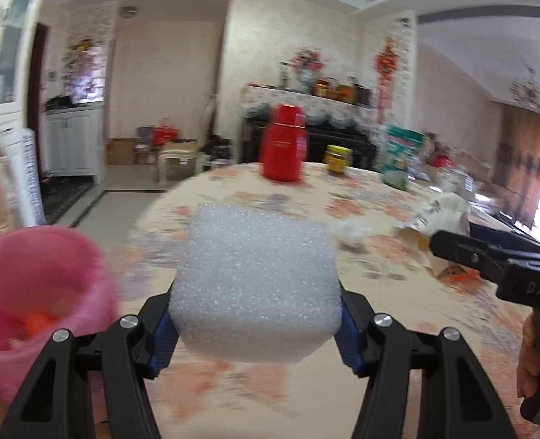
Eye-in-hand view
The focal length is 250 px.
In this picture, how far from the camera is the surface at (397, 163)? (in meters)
Approx. 0.887 m.
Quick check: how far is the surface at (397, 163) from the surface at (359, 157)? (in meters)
Approx. 2.024 m.
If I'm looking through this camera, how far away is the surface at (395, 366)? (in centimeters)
Approx. 5.6 cm.
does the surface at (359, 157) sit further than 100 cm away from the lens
Yes.
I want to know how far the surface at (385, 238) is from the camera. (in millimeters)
Approx. 493 mm.
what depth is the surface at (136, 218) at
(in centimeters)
Approx. 200.5 cm.
